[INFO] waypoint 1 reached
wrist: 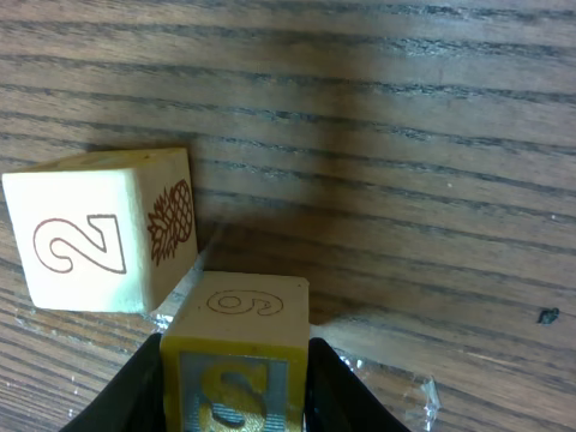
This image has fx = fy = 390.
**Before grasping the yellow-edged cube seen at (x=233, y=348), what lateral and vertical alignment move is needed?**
left 0.3 cm and up 1.6 cm

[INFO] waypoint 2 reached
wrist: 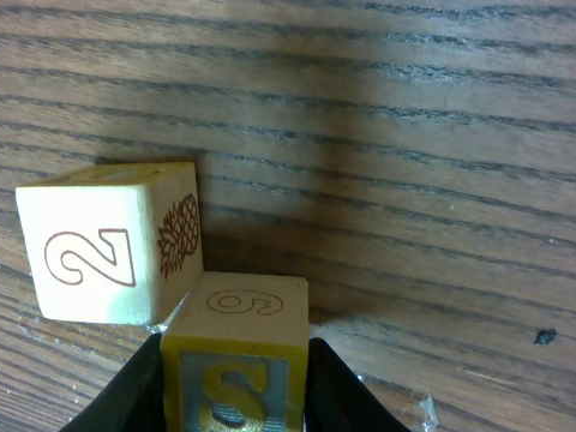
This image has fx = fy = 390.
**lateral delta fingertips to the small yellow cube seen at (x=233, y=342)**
left 0.3 cm

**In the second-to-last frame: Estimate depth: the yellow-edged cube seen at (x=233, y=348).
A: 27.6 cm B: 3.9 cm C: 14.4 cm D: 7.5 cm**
D

